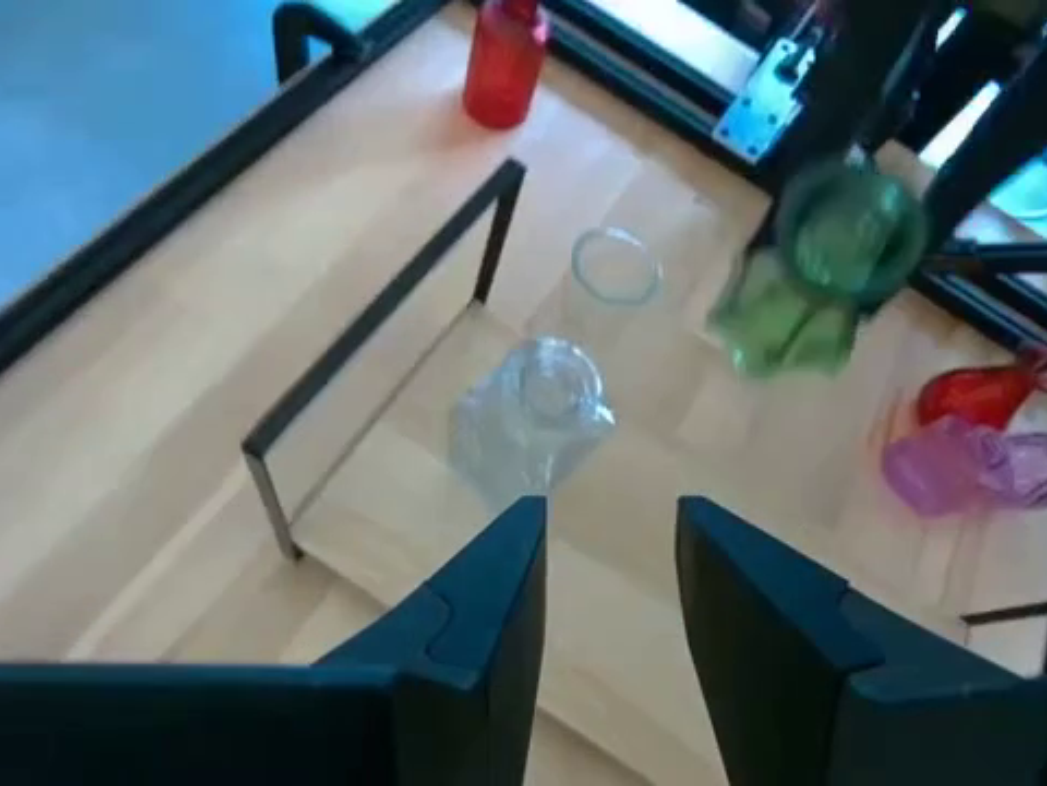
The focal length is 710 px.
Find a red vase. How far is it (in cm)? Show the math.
Pixel: (502, 62)
Edge pixels: (470, 57), (539, 70)
Size in the image = sqrt((539 - 470)**2 + (70 - 57)**2) = 70 px
True size ~ 5.7 cm
Depth = focal length * true size / size in the image = 710 * 5.7 / 70 = 57.8 cm
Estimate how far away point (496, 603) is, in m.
0.069
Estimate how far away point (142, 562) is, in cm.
40.7
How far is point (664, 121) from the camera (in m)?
0.657
